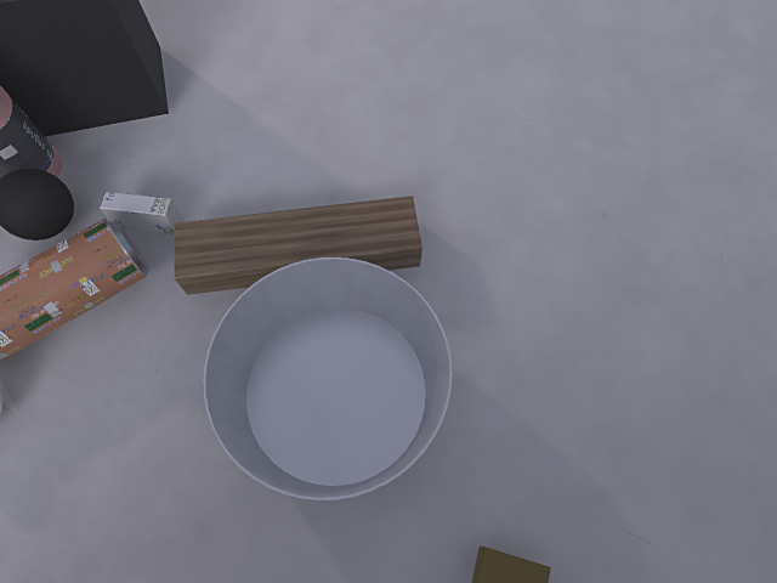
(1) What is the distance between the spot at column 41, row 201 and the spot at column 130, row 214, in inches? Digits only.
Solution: 2.5
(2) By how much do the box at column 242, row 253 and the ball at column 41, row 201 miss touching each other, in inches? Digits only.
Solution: 3.5
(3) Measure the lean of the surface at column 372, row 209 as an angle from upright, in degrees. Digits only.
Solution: 90
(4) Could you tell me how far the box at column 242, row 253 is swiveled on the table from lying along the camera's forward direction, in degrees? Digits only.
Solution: 81
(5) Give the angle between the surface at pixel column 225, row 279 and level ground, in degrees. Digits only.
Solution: 90
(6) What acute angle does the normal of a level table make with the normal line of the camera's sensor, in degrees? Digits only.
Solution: 23
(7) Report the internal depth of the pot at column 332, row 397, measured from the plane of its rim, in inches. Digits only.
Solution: 2.6
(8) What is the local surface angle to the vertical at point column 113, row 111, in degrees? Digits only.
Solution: 0
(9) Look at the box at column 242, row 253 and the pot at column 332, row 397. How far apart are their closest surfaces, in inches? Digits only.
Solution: 0.7
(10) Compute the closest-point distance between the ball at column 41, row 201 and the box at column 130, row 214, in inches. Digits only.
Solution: 1.1
